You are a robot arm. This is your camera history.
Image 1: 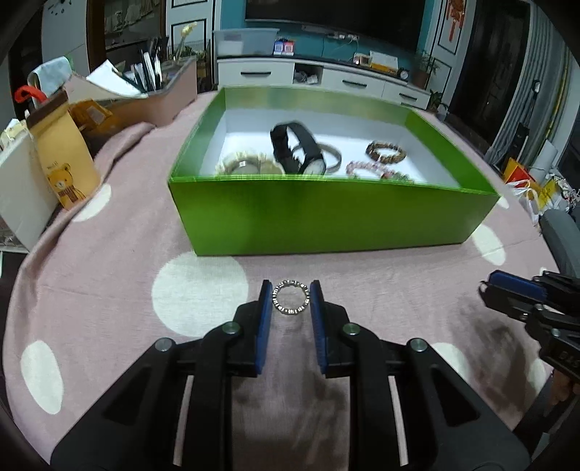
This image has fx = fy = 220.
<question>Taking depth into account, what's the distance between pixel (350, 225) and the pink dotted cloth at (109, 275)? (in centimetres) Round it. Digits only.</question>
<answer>20</answer>
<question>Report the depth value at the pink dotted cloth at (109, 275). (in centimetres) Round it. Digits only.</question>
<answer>14</answer>
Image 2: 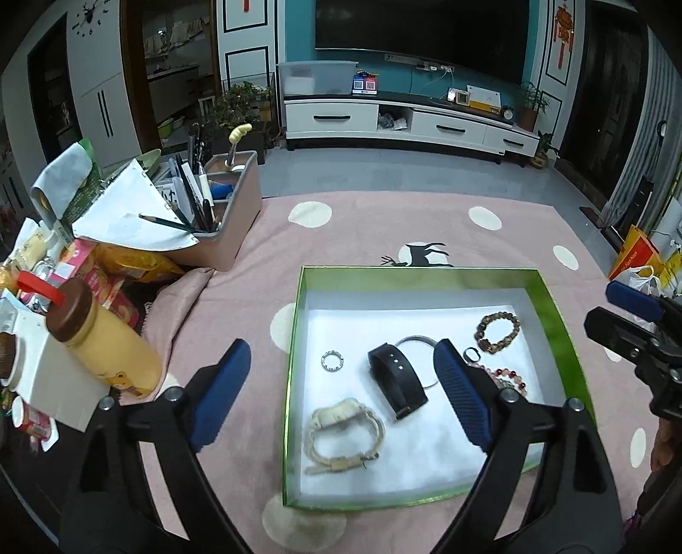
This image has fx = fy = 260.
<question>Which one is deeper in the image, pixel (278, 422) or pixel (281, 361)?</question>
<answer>pixel (281, 361)</answer>
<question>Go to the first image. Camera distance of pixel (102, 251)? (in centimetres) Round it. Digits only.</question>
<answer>15</answer>
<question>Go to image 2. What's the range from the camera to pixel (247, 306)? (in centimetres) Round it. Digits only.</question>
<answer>30</answer>
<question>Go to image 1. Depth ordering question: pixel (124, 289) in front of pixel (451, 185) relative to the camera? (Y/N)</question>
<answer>Y.</answer>
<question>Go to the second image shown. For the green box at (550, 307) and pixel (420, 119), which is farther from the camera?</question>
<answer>pixel (420, 119)</answer>
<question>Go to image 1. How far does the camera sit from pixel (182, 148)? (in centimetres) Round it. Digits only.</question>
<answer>13</answer>
